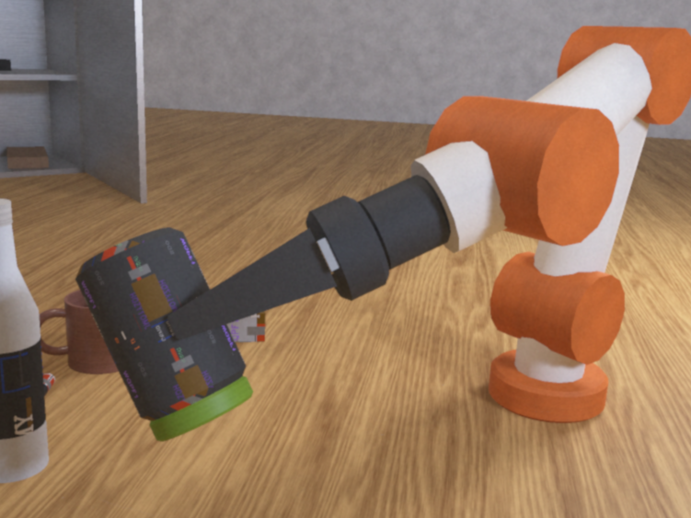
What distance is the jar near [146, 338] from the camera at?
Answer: ~49.9 centimetres.
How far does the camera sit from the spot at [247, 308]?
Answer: ~49.4 centimetres.
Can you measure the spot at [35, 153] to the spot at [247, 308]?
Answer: ~177.1 centimetres.
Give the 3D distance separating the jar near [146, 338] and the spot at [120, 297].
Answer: ~3.1 centimetres.
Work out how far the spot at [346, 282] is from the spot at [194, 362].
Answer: ~11.1 centimetres.
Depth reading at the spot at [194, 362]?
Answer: ~50.2 centimetres.
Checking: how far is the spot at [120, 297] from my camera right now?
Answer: ~50.0 centimetres.
